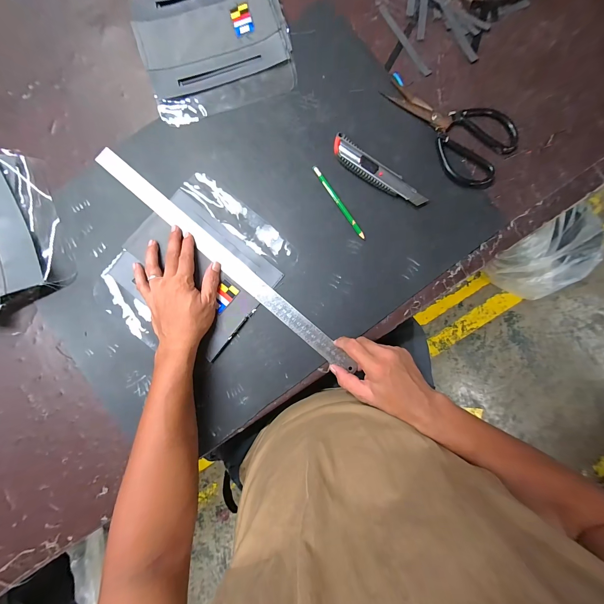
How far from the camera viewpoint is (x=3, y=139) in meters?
0.429

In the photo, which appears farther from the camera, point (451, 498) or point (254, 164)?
point (254, 164)

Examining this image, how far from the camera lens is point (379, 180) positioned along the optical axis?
0.407 m

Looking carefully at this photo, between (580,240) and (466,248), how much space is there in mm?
1029

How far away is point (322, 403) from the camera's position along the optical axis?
0.393m

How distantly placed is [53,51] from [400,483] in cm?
80.9

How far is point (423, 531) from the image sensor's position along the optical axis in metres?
0.219

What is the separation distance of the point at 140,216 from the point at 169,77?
0.233 metres

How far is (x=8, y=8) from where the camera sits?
1.426 feet

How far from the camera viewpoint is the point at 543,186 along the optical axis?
16.55 inches

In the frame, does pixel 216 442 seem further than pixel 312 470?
Yes

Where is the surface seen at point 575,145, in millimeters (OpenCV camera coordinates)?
(443, -254, 426)

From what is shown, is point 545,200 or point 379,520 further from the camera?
point 545,200

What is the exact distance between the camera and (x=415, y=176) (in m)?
0.410

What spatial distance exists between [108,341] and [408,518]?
45.9cm

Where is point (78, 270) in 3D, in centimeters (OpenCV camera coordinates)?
(-35.4, -5.0, 41.7)

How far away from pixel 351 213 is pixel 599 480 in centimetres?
173.6

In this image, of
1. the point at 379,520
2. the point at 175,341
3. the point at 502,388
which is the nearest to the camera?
the point at 379,520

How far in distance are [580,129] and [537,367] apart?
1.121 m

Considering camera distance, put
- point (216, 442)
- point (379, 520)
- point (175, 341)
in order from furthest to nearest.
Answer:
point (216, 442) > point (175, 341) > point (379, 520)

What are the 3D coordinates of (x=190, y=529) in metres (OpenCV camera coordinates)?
(-0.136, 0.277, 0.320)

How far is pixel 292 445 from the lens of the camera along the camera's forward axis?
0.332m

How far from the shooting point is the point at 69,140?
43.3cm
